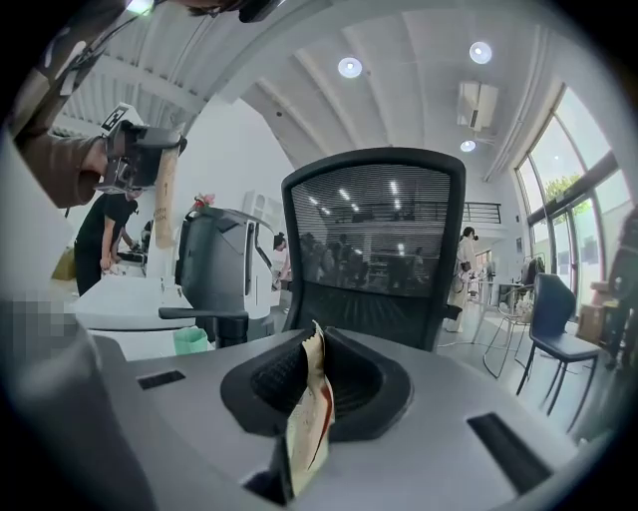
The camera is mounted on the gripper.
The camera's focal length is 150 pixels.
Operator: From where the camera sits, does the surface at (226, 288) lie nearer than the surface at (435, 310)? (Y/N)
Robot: N
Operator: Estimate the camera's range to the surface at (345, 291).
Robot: 40.5 cm
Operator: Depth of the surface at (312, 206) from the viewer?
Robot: 40.6 cm
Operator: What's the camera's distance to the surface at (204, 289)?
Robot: 84.4 cm
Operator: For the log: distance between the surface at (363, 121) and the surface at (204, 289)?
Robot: 652.9 cm
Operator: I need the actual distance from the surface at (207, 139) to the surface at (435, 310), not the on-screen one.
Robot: 229.7 cm
